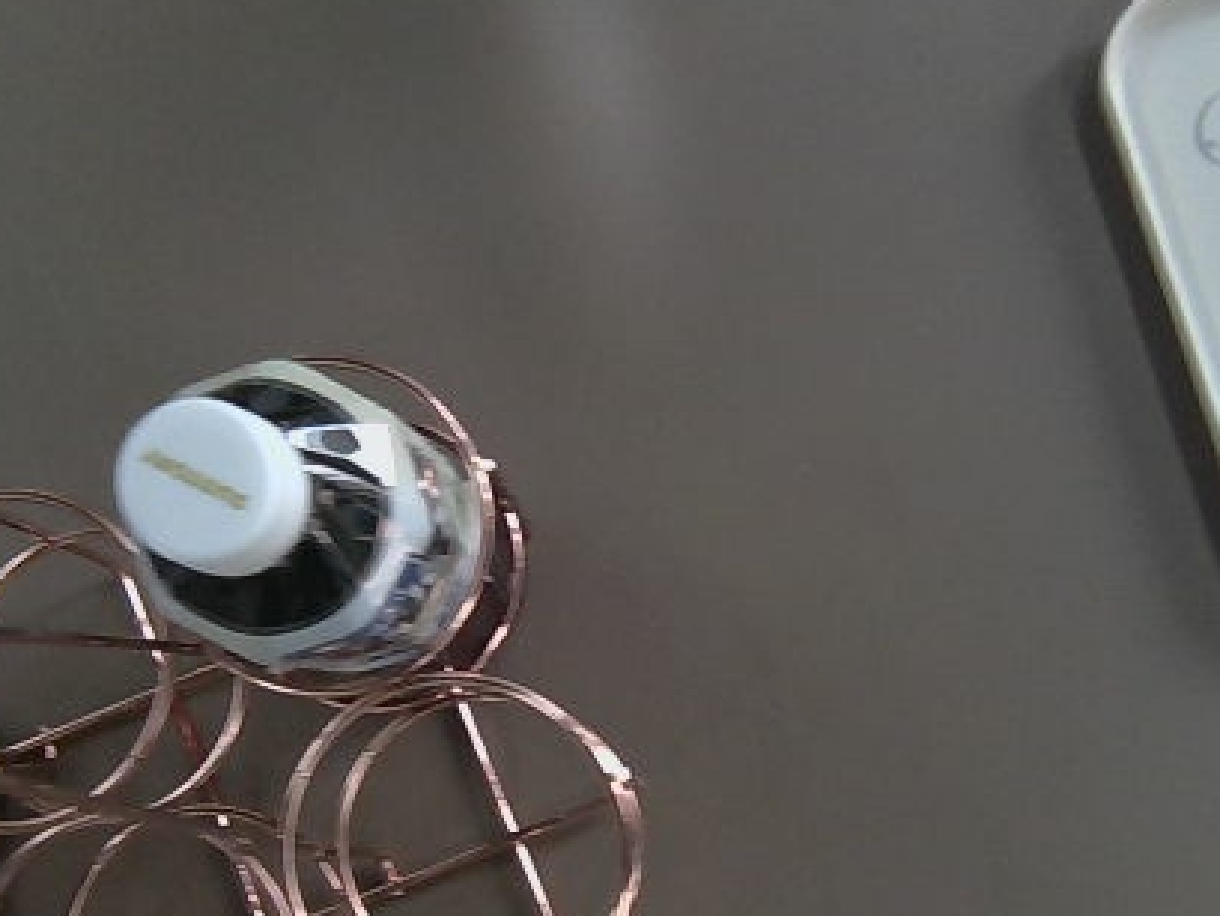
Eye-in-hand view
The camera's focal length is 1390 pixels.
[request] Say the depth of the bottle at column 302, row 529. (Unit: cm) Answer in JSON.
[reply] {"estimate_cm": 25.3}
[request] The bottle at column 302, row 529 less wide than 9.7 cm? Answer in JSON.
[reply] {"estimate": true}
